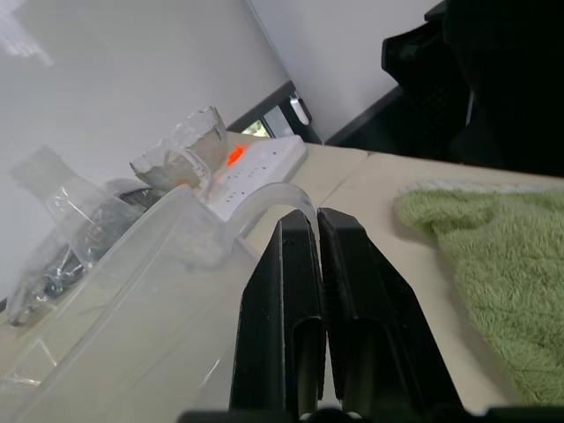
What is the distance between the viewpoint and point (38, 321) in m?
0.453

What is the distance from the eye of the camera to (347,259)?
69mm

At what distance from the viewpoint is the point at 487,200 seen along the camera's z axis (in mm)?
190

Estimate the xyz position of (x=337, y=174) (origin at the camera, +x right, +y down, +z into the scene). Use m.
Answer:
(0.061, -0.038, 0.353)

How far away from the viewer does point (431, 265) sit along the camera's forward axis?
0.209 meters

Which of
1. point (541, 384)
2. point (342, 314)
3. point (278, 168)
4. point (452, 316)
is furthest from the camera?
point (278, 168)

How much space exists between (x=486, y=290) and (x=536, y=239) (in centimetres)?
3.0

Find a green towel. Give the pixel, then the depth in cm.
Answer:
(493, 256), 16.0 cm

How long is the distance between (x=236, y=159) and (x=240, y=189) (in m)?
0.085

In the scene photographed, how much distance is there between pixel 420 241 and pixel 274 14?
2.446ft

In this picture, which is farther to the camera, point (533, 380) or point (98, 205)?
point (98, 205)

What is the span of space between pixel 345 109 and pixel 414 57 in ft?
0.677

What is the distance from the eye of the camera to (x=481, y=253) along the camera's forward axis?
0.545 ft

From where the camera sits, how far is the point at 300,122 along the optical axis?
2.901 feet

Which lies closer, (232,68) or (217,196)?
(217,196)

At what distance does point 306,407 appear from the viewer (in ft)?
0.201

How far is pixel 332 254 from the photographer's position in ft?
0.242

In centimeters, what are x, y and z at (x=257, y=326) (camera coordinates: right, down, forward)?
(-0.4, 2.0, 6.1)
